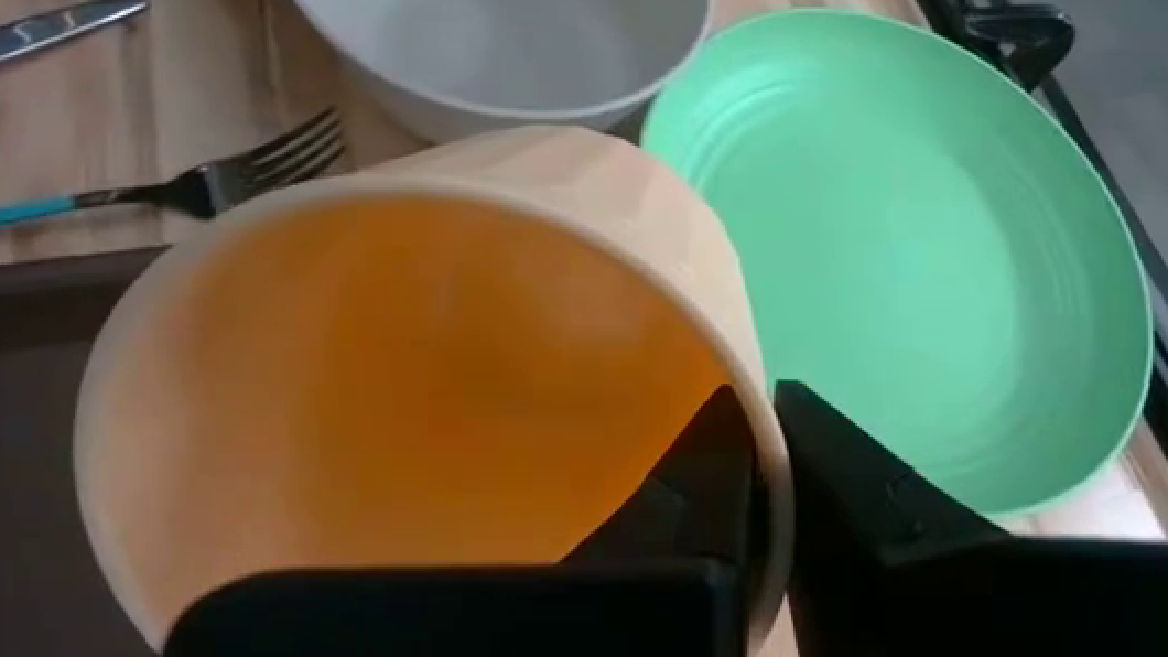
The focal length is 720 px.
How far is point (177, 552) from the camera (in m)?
0.092
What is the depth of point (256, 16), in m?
0.306
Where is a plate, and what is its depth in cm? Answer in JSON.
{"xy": [911, 201], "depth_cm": 37.0}
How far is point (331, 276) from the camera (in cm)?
11.6
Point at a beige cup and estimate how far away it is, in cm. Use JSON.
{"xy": [406, 367], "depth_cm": 13.5}
